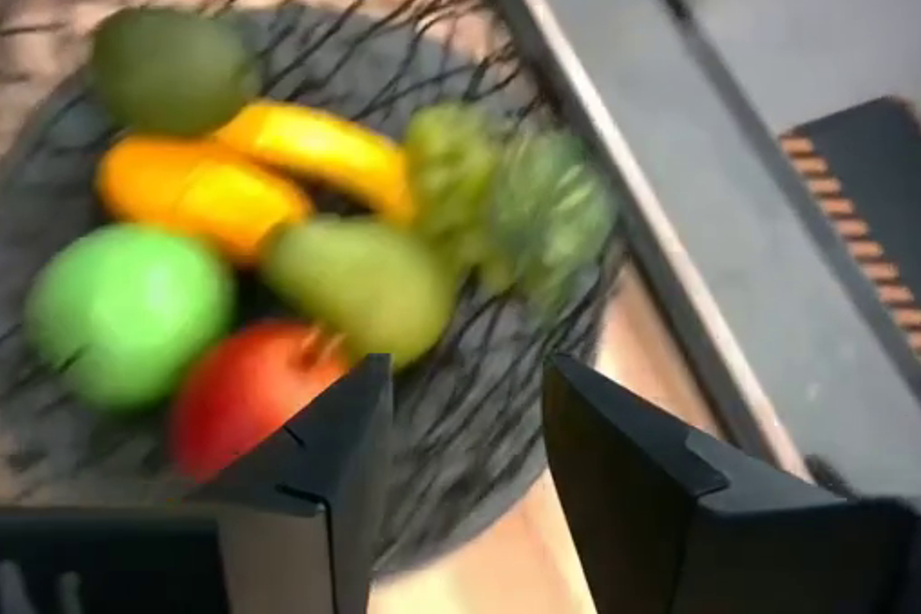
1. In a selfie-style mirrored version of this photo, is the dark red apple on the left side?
No.
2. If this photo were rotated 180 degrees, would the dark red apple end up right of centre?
Yes.
